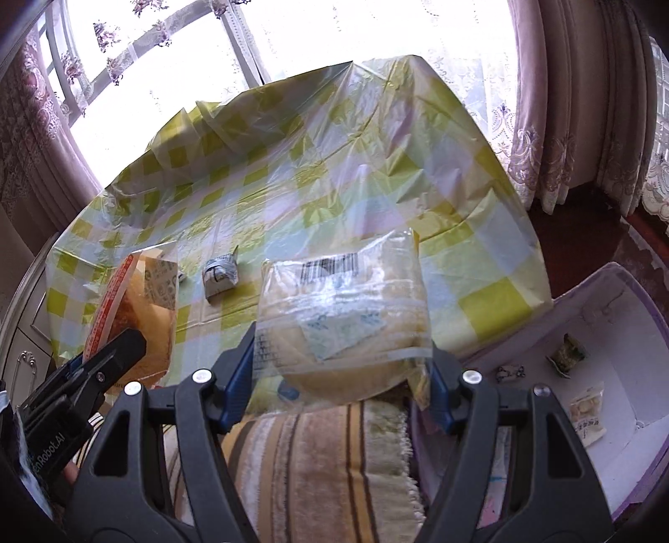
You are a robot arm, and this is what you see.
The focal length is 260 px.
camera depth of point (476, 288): 19.8 cm
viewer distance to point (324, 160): 41.7 cm
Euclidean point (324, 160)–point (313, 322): 38.2 cm
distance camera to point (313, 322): 8.8 cm
